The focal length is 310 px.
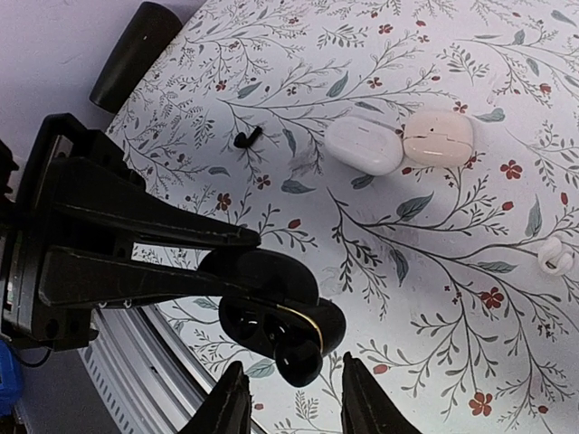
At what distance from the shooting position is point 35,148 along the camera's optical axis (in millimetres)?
97

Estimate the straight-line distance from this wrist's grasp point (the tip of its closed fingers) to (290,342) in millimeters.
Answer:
11

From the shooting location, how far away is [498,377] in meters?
0.153

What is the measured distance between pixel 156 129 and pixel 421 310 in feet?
1.270

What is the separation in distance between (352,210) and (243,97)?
7.50 inches

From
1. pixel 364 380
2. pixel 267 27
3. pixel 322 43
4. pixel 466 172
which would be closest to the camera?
pixel 364 380

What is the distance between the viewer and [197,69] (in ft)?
1.308

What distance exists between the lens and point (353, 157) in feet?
0.748

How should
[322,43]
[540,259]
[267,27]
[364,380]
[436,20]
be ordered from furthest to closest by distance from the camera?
[267,27]
[322,43]
[436,20]
[540,259]
[364,380]

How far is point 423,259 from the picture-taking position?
0.663 feet

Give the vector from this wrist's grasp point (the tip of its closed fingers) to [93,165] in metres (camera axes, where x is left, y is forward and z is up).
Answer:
(0.075, 0.005, 0.071)

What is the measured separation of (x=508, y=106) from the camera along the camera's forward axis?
201 millimetres

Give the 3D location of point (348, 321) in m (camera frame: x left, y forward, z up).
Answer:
(-0.042, 0.212, -0.077)

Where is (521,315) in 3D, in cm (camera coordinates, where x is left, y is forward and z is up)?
(-15.5, 15.9, -6.7)

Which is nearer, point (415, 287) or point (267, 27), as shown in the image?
point (415, 287)

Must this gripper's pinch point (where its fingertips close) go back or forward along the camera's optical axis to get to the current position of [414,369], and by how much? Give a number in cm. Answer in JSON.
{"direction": "forward", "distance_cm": 8.8}

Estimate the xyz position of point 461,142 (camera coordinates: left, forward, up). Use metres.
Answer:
(-0.121, 0.192, 0.052)

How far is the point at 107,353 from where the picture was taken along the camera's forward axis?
0.310 m

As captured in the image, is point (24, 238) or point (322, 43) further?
point (322, 43)

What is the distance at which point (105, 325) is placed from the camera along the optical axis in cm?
32.5

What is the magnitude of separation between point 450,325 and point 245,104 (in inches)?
11.51

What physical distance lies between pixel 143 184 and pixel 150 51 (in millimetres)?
443

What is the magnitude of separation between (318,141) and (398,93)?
3.35 inches

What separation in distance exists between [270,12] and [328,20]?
4.20 inches

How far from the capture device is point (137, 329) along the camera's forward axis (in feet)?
0.981

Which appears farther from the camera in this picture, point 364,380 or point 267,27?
point 267,27

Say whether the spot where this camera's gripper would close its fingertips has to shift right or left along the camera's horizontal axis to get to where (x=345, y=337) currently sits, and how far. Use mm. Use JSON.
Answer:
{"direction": "right", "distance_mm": 38}
